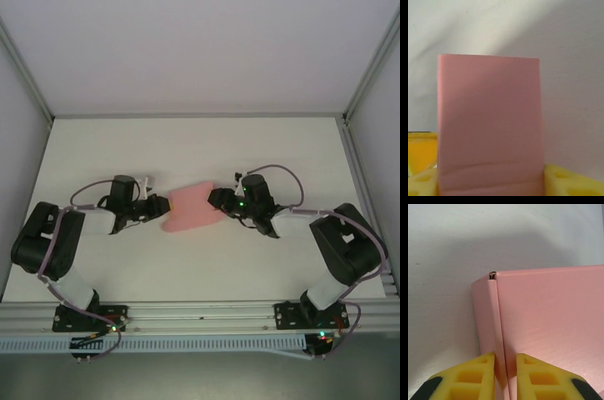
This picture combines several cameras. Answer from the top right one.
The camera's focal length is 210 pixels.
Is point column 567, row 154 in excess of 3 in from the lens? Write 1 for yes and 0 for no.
1
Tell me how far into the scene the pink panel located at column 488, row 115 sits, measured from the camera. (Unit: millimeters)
80 mm.
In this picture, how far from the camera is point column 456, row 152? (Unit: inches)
3.0 in.
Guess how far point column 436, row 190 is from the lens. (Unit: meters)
0.071 m.
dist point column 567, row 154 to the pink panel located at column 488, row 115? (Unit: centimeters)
8.5 cm.
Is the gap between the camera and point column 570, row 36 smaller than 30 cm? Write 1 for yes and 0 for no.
1
